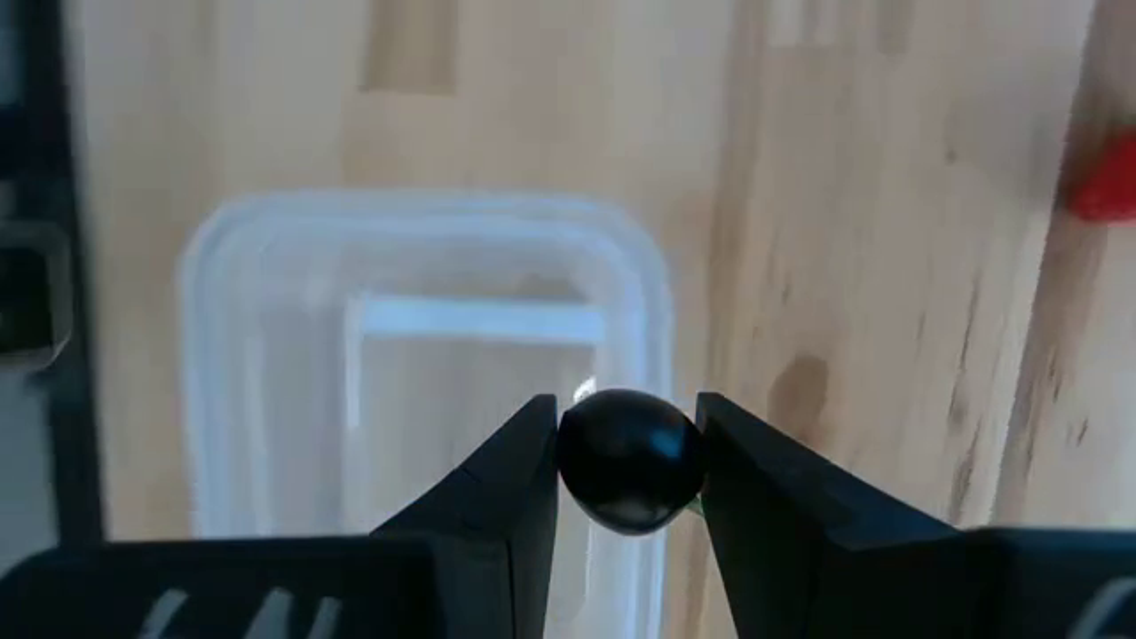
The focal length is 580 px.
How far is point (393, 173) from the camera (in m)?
0.173
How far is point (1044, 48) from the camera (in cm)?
14.8
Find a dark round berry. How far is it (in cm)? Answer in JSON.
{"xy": [625, 464], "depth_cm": 9.0}
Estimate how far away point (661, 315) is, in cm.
17.3
